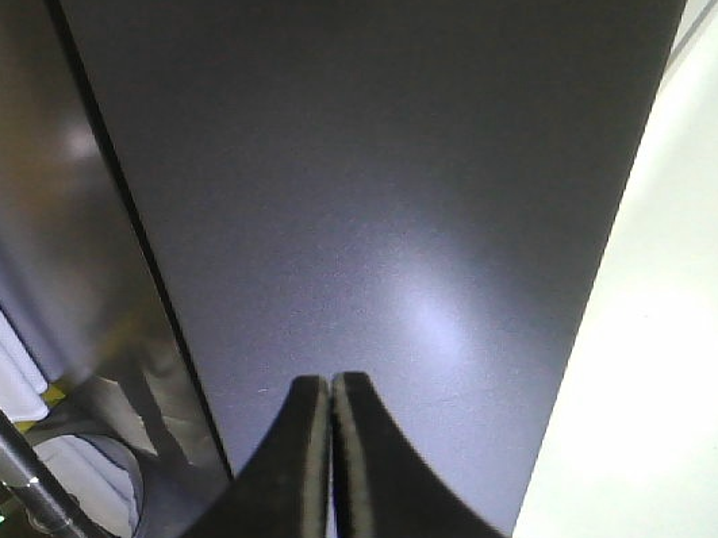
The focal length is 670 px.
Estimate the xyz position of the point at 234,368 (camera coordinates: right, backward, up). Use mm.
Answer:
(-113, -603, -91)

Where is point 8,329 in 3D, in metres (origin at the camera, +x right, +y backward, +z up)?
(-0.456, -0.853, -0.079)

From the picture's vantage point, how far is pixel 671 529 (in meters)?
1.29

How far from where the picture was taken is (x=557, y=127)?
49.0cm

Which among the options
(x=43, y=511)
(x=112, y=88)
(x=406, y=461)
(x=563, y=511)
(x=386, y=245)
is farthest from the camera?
(x=563, y=511)

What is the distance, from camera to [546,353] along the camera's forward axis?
0.72 meters

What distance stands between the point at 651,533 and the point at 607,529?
0.08 m

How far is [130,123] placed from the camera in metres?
0.38

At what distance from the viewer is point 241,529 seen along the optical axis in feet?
0.23

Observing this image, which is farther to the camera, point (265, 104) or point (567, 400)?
point (567, 400)

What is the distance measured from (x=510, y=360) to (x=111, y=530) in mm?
735

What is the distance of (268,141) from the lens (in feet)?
1.40

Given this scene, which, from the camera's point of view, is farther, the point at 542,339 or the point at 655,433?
the point at 655,433

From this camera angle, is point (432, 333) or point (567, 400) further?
point (567, 400)

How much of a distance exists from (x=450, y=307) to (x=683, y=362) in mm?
971

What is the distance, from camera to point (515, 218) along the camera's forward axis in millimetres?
559

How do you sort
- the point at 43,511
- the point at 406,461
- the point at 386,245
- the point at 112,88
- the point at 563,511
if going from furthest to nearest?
the point at 563,511 > the point at 43,511 > the point at 386,245 > the point at 112,88 > the point at 406,461

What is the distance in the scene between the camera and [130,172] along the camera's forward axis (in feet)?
1.33

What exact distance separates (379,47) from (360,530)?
1.209 ft

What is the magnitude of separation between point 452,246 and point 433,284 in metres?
0.05

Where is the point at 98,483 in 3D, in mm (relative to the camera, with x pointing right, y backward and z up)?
(-433, -1102, -356)

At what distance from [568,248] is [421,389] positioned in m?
0.23

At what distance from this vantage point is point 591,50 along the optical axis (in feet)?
1.44
